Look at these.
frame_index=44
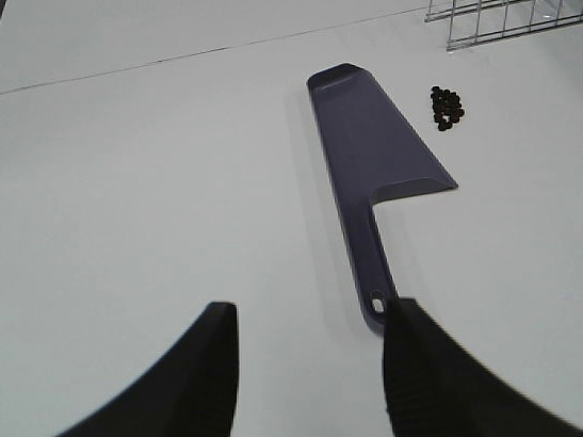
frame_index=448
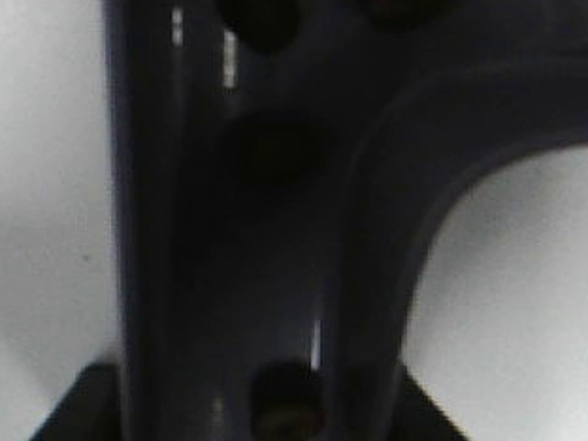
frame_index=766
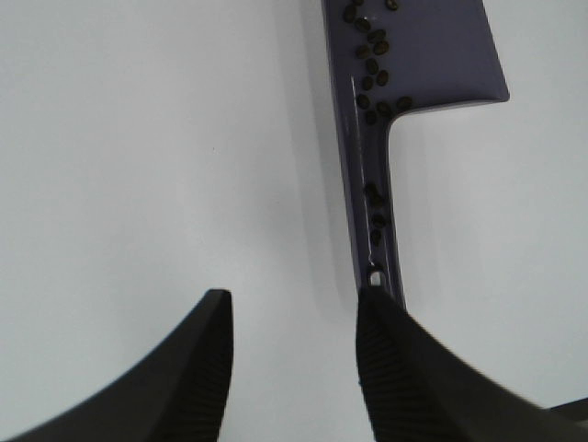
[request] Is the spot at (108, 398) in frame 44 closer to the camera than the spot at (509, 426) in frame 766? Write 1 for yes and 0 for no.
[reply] 0
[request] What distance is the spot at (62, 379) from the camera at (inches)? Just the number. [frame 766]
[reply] 12.6
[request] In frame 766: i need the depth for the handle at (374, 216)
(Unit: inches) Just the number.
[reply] 12.5
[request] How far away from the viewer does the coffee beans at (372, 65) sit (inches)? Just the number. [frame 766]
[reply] 12.2
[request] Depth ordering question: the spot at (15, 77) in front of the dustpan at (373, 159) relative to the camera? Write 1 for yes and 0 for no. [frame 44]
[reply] 0
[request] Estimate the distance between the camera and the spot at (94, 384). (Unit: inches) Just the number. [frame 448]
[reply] 4.3
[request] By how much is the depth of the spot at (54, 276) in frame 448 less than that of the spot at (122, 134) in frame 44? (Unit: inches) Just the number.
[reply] 18.7
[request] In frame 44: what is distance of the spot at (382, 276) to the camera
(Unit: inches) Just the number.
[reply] 16.7
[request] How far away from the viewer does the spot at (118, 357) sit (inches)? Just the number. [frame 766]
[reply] 12.6
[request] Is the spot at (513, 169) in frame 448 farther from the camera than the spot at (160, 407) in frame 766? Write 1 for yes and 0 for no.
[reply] 1
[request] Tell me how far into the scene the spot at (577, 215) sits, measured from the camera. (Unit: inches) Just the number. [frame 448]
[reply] 5.1
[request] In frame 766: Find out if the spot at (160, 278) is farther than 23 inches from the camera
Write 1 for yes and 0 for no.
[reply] 0
